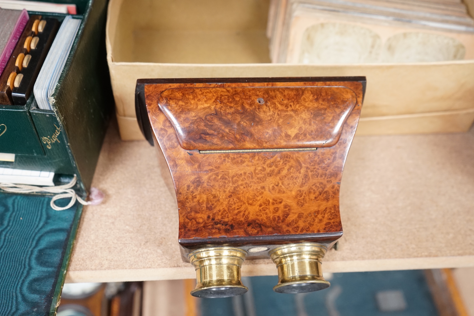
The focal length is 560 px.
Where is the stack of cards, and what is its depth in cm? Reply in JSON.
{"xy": [55, 61], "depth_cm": 44.0}
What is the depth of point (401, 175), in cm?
53.9
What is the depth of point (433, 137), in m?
0.573
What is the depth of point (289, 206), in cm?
42.5
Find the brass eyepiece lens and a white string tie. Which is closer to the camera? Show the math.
Brass eyepiece lens: at (299, 268), depth ~ 41.5 cm
White string tie: at (58, 192), depth ~ 48.5 cm
Comparison: 41.5 < 48.5
Closer: brass eyepiece lens
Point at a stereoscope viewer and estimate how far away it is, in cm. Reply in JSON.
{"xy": [253, 171], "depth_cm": 42.6}
